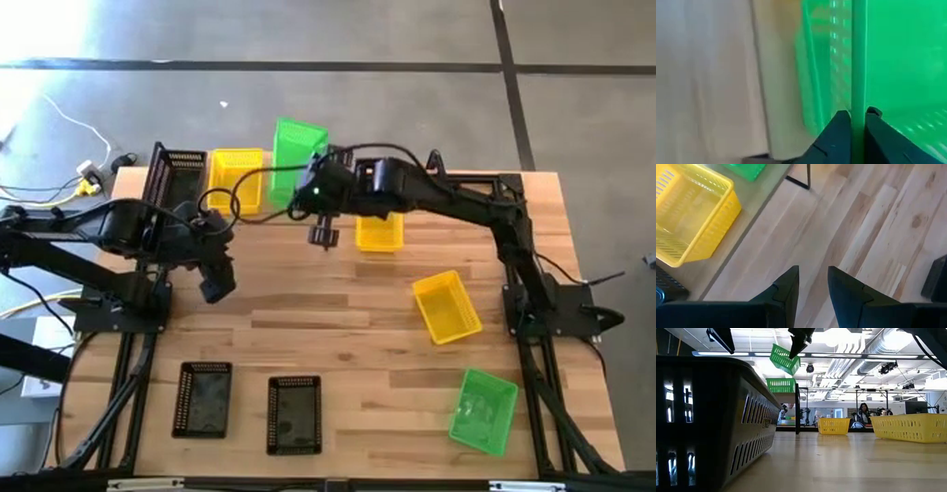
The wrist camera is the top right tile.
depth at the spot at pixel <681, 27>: 14.1 in
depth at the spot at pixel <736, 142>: 14.0 in
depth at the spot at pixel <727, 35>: 15.0 in
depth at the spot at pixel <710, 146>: 13.4 in
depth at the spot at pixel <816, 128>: 8.4 in
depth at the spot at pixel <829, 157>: 2.6 in
